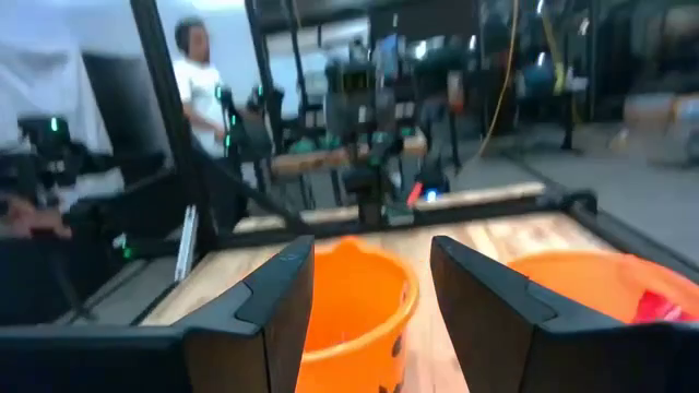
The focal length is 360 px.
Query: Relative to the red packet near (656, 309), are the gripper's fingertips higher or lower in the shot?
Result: higher
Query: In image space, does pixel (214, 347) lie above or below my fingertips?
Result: below
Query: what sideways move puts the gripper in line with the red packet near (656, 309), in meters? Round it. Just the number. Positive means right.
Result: 0.24
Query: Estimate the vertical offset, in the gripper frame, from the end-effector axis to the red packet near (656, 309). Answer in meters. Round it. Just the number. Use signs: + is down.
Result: 0.13
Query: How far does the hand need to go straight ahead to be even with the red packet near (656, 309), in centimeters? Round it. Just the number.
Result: 14
